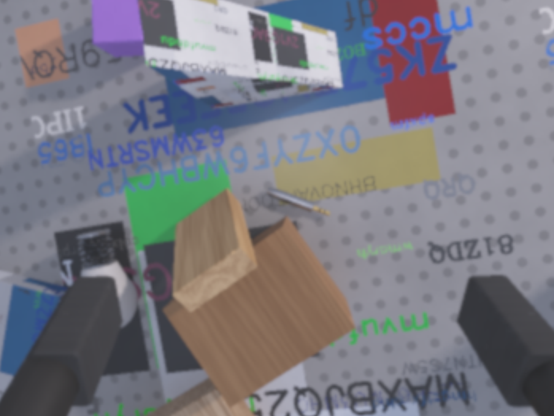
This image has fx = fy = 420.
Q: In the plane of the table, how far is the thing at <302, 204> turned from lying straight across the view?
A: 21 degrees
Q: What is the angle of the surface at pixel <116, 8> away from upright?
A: 90 degrees
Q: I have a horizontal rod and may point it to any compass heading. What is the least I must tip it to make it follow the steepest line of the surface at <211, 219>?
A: 64 degrees
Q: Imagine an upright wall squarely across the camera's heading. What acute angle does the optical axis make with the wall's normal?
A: 83 degrees
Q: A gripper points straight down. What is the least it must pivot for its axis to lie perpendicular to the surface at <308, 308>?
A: 0 degrees
